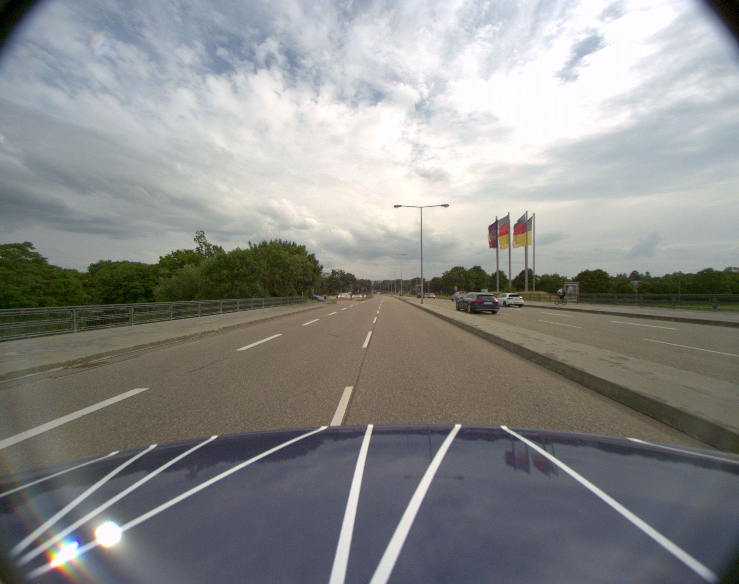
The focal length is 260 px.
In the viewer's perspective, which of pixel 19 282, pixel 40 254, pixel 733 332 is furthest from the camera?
pixel 40 254

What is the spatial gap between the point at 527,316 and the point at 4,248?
65185 mm

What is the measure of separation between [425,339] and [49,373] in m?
9.63

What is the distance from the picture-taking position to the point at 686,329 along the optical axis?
11.4m

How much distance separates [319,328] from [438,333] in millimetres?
5779

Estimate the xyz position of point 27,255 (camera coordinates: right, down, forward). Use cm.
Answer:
(-5053, -587, 3820)

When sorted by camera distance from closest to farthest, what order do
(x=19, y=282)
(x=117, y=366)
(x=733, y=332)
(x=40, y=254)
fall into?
1. (x=117, y=366)
2. (x=733, y=332)
3. (x=19, y=282)
4. (x=40, y=254)

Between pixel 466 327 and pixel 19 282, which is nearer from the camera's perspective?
pixel 466 327

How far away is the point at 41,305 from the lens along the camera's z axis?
3655 cm

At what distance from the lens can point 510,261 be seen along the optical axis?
60.3 meters

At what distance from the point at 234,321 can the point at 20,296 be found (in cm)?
4892

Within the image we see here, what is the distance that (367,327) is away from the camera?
40.8 feet

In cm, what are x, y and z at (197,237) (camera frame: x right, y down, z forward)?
(-3065, -1015, 4573)

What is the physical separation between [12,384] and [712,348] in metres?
17.5

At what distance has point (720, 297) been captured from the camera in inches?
600

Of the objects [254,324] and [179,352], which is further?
[254,324]

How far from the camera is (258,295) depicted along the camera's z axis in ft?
90.6

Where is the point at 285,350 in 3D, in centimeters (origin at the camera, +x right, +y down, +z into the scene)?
(-261, 169, 796)

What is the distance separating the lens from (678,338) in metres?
9.34

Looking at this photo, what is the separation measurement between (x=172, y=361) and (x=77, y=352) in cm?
313

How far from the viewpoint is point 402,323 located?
44.6 ft

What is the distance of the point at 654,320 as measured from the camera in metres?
14.6

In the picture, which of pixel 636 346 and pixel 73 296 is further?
pixel 73 296
